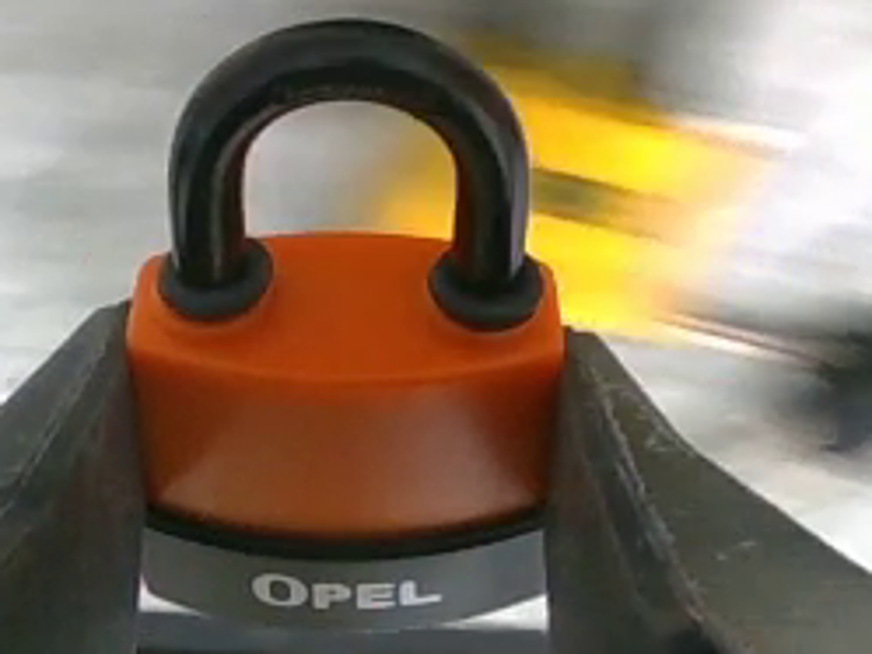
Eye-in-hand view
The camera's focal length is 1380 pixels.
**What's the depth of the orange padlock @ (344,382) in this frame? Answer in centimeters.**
About 12.8 cm

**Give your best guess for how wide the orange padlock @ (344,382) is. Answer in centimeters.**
About 4.2 cm

